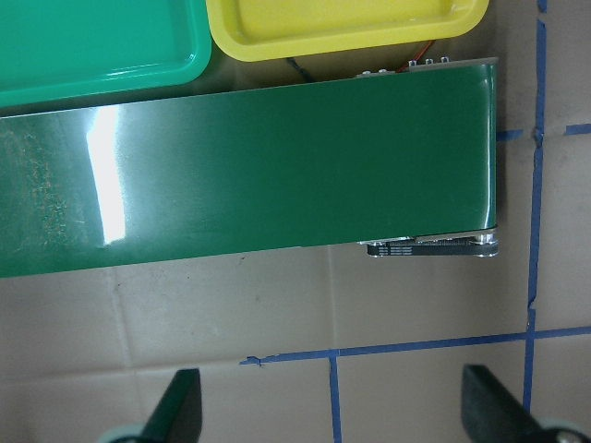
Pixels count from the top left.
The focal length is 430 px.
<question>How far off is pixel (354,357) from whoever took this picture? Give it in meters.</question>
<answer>Looks like 0.518 meters.</answer>
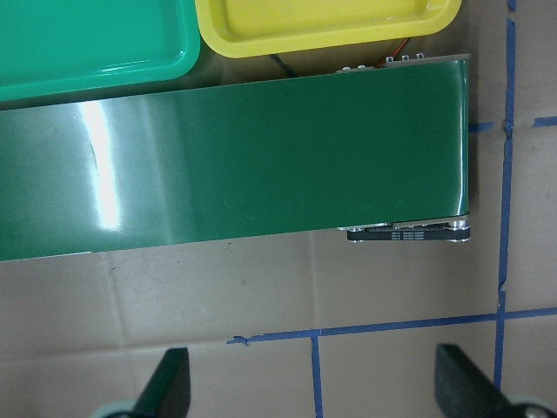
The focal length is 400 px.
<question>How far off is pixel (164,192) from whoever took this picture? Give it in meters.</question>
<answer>Looks like 0.398 meters.</answer>
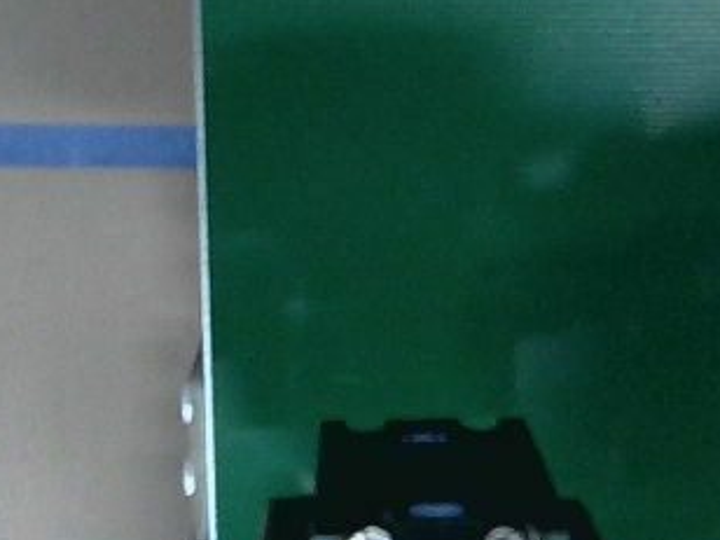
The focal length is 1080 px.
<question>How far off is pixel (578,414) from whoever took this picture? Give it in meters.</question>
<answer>Looks like 0.193 meters.</answer>
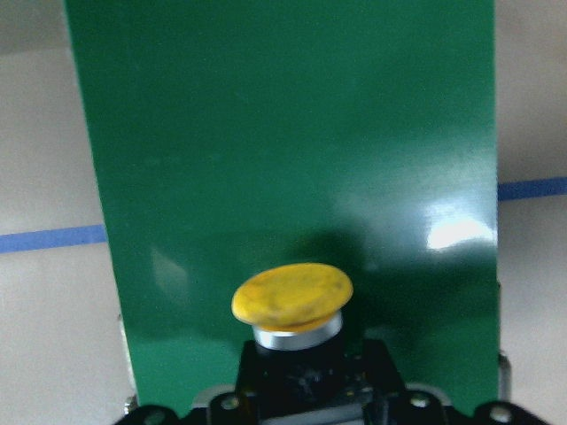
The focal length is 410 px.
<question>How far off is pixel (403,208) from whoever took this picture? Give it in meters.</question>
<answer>Looks like 0.150 meters.</answer>
